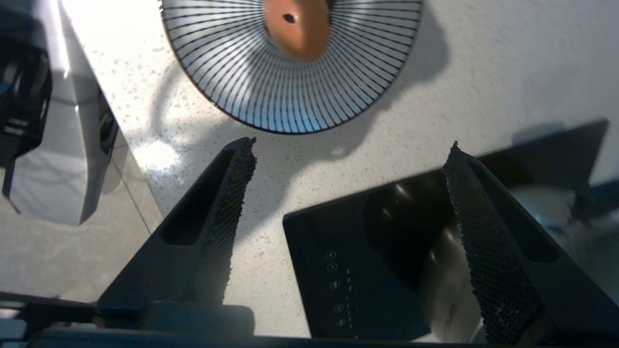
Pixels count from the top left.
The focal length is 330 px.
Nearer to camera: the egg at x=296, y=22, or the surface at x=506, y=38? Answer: egg at x=296, y=22
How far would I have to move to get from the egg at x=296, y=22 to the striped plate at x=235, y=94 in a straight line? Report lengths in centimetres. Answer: 7.4
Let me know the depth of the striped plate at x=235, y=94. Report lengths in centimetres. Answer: 25.4
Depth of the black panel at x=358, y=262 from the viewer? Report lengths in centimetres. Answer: 38.2
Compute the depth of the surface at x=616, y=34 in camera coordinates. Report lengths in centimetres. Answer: 35.2
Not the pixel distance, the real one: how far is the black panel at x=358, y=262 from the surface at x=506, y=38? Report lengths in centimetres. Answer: 27.9
